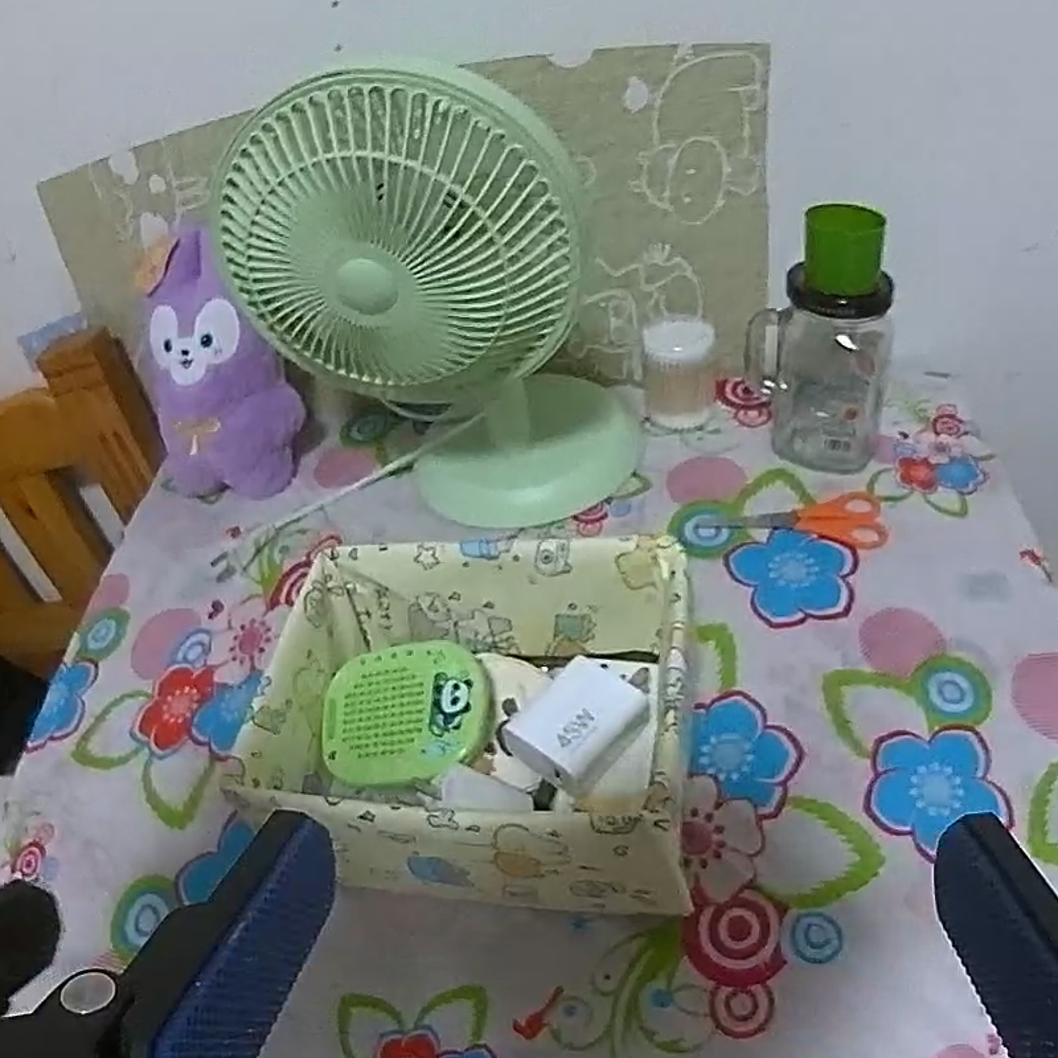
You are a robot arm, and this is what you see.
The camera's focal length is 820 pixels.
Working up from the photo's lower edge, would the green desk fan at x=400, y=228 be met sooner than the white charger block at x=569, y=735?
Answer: No.
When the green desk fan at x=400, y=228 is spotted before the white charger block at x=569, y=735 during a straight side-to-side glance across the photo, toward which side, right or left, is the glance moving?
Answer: Right.
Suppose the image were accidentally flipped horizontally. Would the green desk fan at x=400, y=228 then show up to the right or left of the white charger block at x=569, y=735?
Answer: Right.
